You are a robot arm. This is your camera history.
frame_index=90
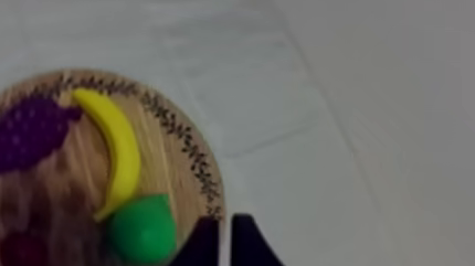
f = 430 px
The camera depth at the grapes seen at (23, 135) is thirty-seven centimetres.
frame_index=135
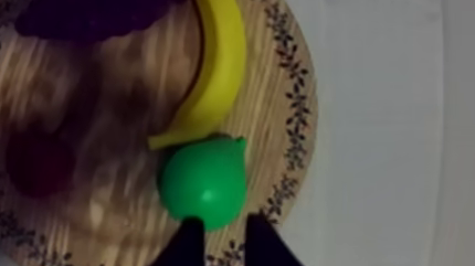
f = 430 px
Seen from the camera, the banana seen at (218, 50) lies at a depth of thirty-one centimetres.
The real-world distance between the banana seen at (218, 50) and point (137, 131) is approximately nine centimetres.
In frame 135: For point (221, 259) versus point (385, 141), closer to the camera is point (221, 259).
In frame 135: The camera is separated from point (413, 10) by forty-five centimetres.
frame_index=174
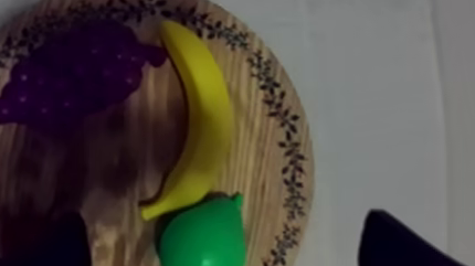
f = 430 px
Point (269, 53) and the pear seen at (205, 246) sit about seventeen centimetres from each other.
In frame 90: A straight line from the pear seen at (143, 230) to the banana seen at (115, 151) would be nine centimetres long.
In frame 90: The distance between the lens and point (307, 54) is sixty-two centimetres.
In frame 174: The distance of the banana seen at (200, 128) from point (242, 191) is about seven centimetres.
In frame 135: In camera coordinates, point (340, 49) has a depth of forty centimetres.
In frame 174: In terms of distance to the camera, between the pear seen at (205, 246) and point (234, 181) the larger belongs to point (234, 181).
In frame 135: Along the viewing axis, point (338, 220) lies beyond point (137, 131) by ten centimetres.
